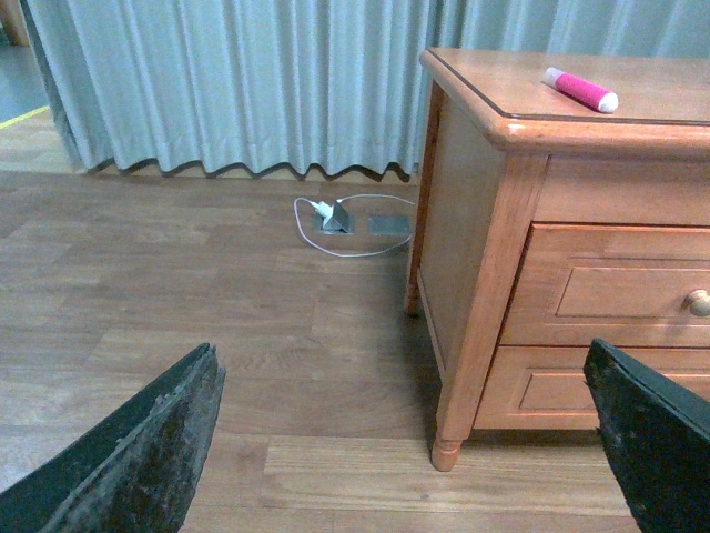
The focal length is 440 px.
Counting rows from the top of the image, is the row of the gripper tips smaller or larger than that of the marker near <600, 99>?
larger
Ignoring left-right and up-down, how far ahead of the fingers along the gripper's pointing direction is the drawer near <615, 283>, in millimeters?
298
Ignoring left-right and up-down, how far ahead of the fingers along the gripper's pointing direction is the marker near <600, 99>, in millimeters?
299
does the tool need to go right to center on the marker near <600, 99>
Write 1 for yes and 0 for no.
1
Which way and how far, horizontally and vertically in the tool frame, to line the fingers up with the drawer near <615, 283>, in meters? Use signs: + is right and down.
+0.25, +0.16
